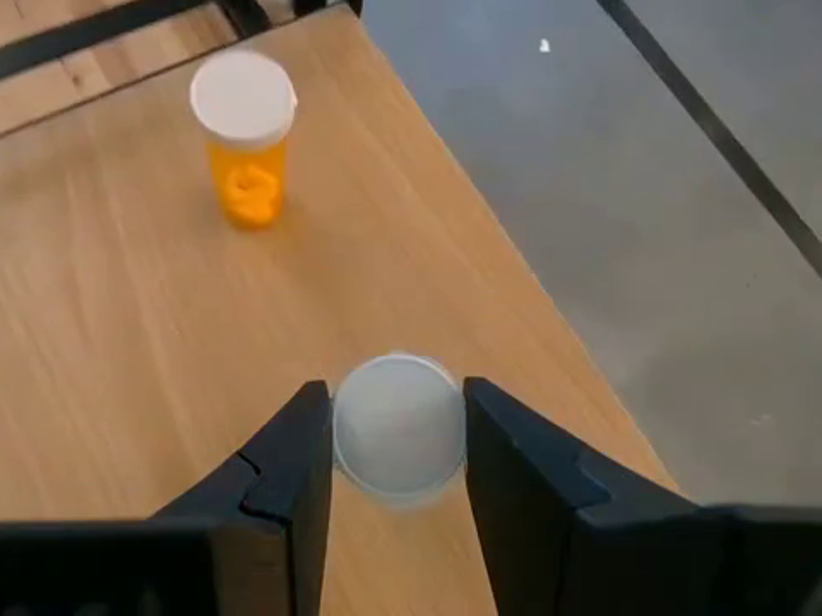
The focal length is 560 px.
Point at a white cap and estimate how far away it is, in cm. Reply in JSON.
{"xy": [240, 86], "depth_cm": 14.0}
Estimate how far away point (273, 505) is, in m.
0.061
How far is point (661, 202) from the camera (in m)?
1.429
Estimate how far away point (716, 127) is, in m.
1.525
